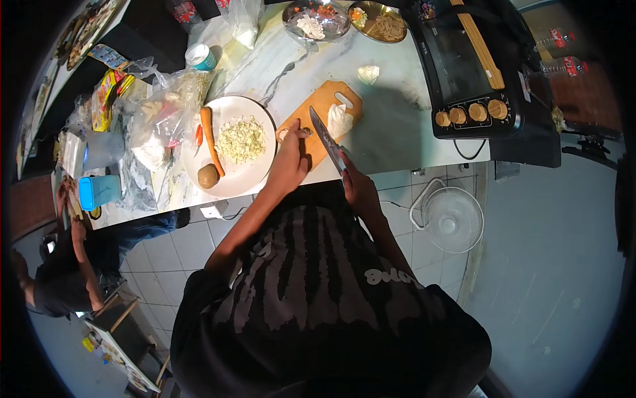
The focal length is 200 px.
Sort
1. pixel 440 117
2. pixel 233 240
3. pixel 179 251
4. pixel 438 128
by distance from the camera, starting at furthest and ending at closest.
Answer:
pixel 179 251, pixel 438 128, pixel 440 117, pixel 233 240

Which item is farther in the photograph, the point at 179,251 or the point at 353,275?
the point at 179,251

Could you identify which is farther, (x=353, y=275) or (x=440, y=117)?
(x=440, y=117)

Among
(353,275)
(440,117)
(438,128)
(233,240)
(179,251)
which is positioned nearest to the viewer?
(353,275)

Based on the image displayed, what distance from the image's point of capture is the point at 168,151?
1.367ft

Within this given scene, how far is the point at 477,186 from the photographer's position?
5.208ft

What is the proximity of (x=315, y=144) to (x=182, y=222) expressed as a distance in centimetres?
120.6

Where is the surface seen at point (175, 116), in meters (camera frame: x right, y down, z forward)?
(-0.339, -0.206, 0.353)

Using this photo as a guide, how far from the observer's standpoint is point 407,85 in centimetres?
49.4

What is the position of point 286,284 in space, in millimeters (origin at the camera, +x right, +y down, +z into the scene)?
(-41, 93, 224)

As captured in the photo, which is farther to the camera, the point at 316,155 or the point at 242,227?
the point at 316,155

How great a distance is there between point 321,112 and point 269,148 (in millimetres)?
156

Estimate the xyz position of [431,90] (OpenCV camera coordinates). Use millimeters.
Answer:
(332, -342, 472)

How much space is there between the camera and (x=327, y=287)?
233 mm

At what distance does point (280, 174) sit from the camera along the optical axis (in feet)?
1.389

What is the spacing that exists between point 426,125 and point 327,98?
0.311m

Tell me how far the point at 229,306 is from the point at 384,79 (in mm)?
631

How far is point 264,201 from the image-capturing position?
419mm

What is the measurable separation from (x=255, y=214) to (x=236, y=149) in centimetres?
17.1

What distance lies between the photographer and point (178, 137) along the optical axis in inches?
14.30

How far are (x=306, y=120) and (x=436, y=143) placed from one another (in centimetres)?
40.0

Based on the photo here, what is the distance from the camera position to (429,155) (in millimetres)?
544

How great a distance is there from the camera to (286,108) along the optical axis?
1.539ft
